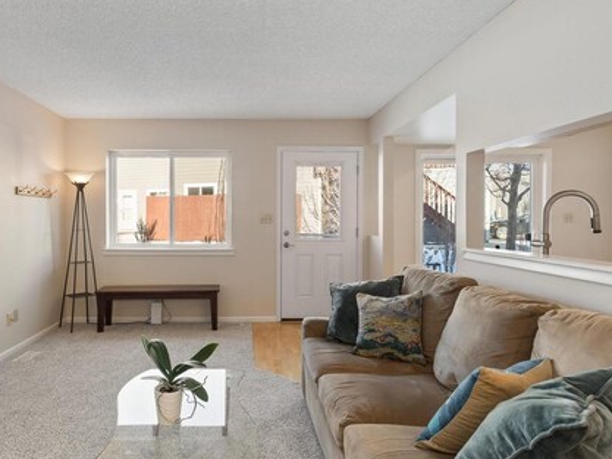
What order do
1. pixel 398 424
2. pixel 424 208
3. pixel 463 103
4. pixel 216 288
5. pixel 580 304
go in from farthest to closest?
1. pixel 424 208
2. pixel 216 288
3. pixel 463 103
4. pixel 580 304
5. pixel 398 424

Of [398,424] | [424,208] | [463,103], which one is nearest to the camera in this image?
[398,424]

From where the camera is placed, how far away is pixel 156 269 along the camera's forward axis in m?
5.47

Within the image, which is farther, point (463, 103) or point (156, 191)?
point (156, 191)

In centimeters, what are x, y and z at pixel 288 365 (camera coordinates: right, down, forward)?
(-16, 113, 398)

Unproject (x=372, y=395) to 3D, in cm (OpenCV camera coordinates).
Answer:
(28, 72, 213)

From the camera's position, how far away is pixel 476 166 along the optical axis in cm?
335

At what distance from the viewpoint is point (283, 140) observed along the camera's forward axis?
5.66 metres

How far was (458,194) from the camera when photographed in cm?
346

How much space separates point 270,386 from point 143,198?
3.12m

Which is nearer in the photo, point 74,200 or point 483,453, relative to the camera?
point 483,453

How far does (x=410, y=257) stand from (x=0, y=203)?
468 cm

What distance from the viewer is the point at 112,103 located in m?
4.68

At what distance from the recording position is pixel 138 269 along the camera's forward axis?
214 inches

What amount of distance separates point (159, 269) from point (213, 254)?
66 cm

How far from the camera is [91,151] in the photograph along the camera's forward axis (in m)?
5.38

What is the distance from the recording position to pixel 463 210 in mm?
3398

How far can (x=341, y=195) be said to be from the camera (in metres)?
5.83

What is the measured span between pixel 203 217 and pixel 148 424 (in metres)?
3.80

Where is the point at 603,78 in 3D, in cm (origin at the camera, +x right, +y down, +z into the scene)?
(123, -63, 218)

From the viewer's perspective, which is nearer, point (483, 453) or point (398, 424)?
point (483, 453)

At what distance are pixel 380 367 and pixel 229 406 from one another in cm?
81

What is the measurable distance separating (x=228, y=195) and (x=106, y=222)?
1469 millimetres
